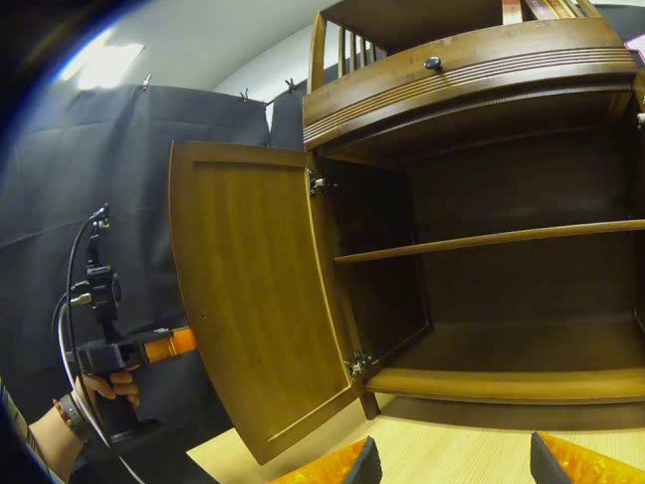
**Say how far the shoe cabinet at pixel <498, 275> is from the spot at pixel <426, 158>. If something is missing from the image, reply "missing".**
approx 16.6in

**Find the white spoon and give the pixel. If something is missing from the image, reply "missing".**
missing

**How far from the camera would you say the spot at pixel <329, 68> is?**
Depth: 50.3in.

